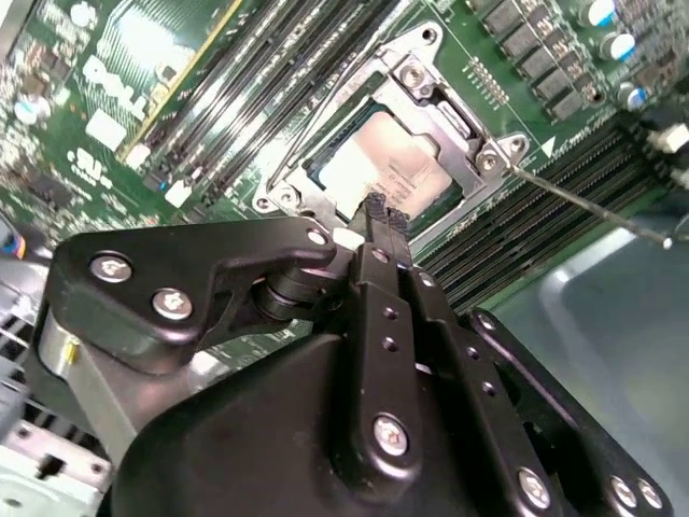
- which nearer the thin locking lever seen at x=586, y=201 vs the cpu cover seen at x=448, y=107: the thin locking lever
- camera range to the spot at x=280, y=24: 149 mm
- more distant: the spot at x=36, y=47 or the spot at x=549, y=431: the spot at x=36, y=47
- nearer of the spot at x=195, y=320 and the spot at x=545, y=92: the spot at x=195, y=320
